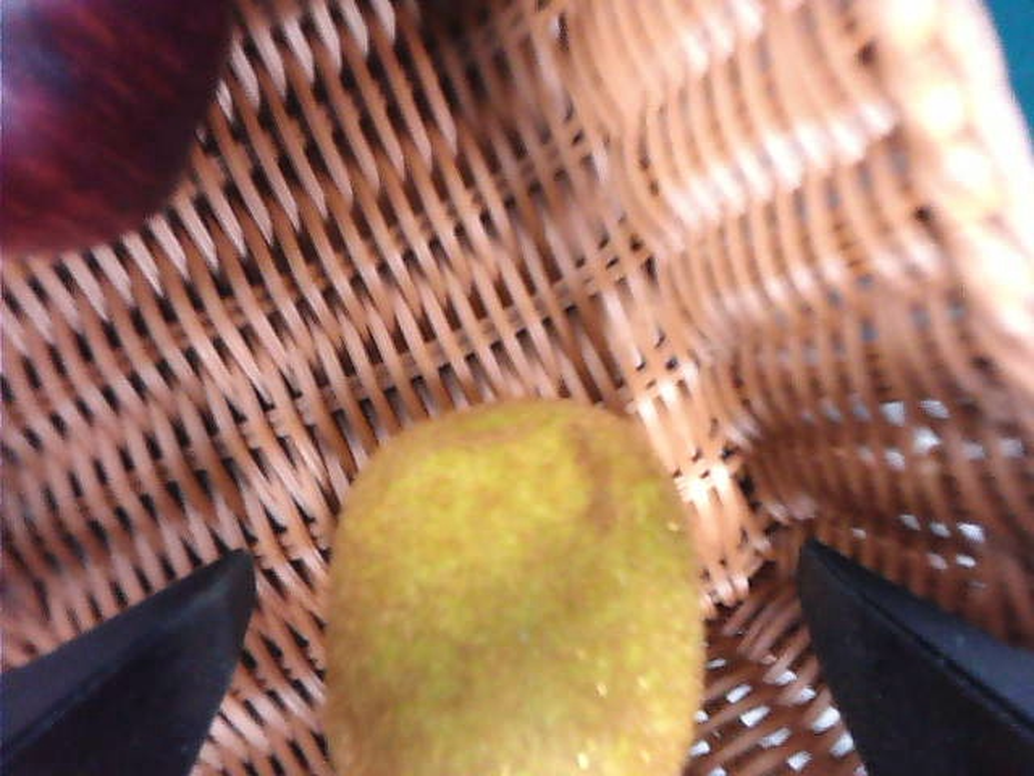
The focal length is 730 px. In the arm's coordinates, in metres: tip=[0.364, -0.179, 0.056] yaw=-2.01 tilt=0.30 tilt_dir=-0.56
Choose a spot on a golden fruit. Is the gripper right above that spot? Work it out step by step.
Golden fruit: at (514, 602)
Where the gripper would land: (535, 565)
Gap right in the picture ≈ -0.004 m
Gap up in the picture ≈ 0.002 m
Picture right, in the arm's axes = (cos(yaw), sin(yaw)) = (cos(-2.01), sin(-2.01)) = (-0.425, -0.905)
Picture up, in the arm's axes = (-sin(yaw), cos(yaw)) = (0.905, -0.425)
Move = gap right × picture right + gap up × picture up = -0.004 × (-0.425, -0.905) + 0.002 × (0.905, -0.425) = (0.004, 0.003) m
Goal = tip + move = (0.364, -0.179) + (0.004, 0.003) = (0.368, -0.176) m
Length of the move = √(0.004² + 0.003²) = 0.005 m
Lined up (within 0.02 m)? 0.005 < 0.02, so yes
